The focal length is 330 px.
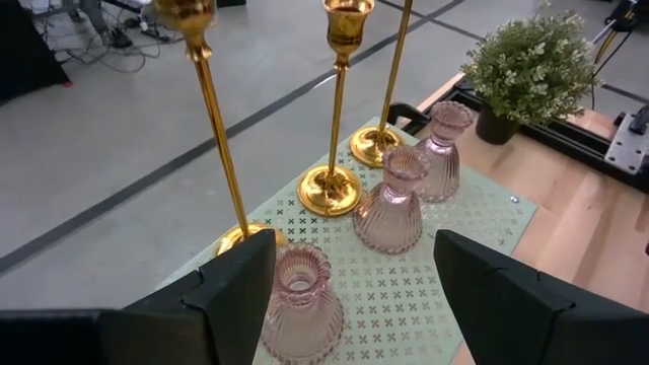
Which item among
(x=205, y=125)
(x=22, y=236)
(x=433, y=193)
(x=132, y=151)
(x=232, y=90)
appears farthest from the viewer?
(x=232, y=90)

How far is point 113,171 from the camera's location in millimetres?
1611

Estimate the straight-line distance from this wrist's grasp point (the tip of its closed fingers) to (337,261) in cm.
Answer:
19.7

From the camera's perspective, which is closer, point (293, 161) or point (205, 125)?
point (293, 161)

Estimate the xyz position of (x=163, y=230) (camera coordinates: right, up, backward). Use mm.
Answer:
(-701, -192, -1402)

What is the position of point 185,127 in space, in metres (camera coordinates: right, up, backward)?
(-0.798, 0.329, -1.838)

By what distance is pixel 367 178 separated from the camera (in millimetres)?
364

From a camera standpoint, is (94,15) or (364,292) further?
(94,15)

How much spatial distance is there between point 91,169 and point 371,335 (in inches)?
71.92

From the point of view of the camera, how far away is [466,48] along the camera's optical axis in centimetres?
252.6

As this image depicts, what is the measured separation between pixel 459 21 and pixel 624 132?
8.751 feet

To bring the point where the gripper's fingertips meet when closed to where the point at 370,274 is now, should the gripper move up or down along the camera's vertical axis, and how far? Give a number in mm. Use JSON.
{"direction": "down", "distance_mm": 60}

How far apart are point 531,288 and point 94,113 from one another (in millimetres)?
2348

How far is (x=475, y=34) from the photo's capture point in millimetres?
2688

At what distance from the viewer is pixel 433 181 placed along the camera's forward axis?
13.29 inches

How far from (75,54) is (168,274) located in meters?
1.904

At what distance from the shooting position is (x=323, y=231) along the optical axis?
1.049ft

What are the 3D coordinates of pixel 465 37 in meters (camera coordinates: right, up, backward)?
(1.131, 1.214, -2.658)

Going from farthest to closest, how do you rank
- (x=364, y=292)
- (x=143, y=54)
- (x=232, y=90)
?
(x=143, y=54) > (x=232, y=90) > (x=364, y=292)

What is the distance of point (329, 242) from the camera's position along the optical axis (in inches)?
12.27

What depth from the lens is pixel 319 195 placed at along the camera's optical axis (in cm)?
33.4

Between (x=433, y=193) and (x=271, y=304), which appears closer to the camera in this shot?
(x=271, y=304)

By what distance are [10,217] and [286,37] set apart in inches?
79.87

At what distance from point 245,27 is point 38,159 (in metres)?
1.706

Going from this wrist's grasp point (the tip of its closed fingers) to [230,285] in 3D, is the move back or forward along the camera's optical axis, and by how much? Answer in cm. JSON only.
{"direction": "back", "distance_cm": 4.0}

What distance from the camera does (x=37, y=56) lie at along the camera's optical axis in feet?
6.249

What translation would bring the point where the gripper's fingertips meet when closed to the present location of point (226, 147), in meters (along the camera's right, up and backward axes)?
(-0.072, 0.043, -0.092)
